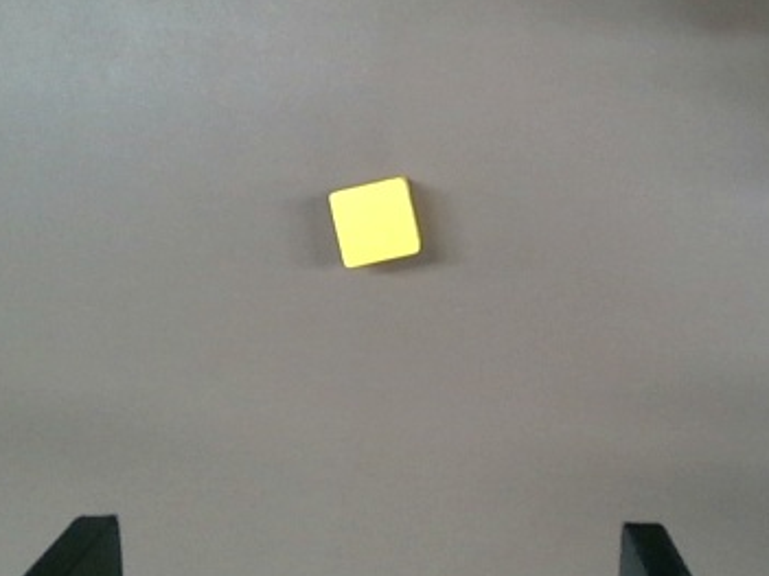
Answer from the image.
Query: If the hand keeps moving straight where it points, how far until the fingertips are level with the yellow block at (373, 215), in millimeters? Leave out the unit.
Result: 382
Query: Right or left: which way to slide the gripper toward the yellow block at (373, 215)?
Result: left
